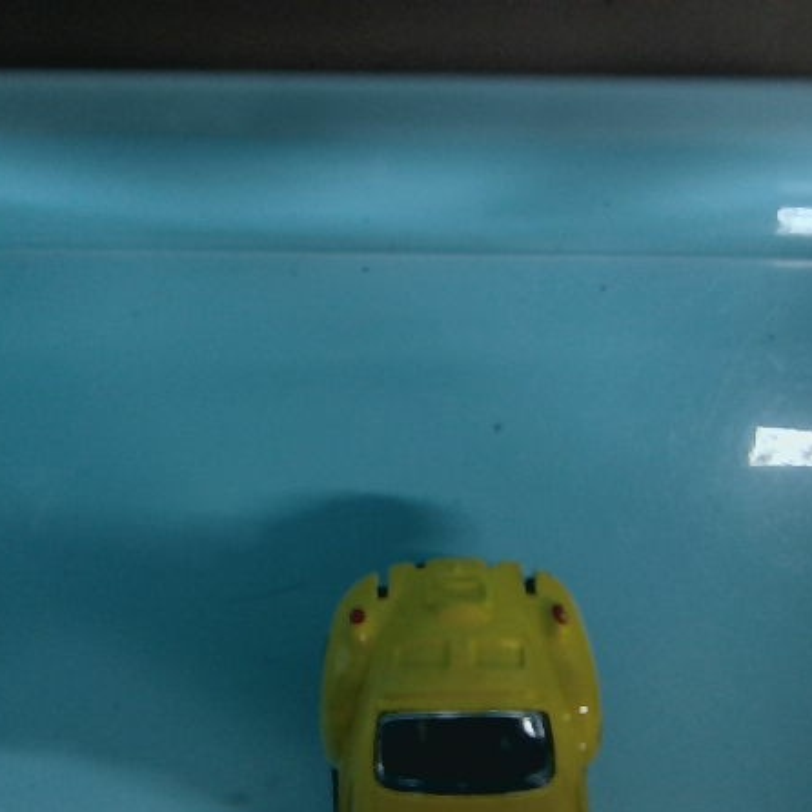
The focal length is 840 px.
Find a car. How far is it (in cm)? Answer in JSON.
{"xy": [459, 747], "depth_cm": 11.5}
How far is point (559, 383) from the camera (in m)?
0.162
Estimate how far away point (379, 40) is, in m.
0.150
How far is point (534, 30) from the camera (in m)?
0.150
